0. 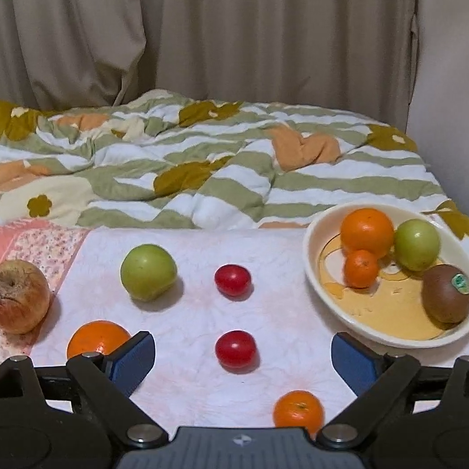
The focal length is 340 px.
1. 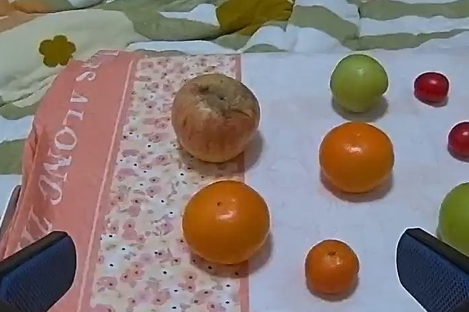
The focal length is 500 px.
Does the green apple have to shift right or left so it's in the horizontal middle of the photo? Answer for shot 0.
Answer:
Right.
